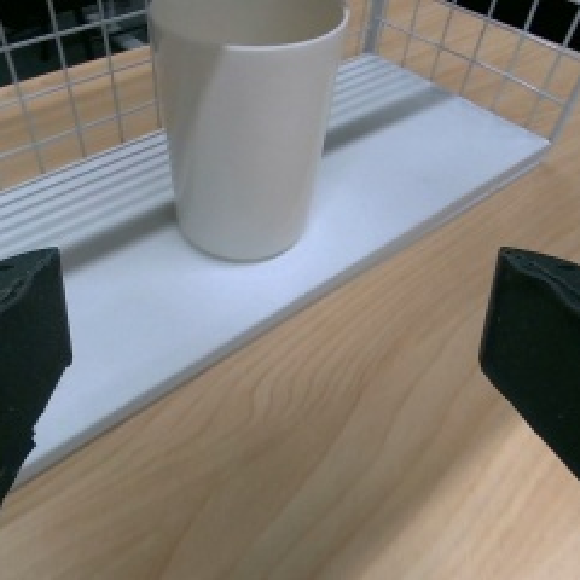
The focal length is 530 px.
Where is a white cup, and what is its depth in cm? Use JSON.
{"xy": [247, 54], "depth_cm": 16.9}
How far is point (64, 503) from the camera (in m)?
0.19
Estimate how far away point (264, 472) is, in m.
0.20
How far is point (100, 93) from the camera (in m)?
0.38
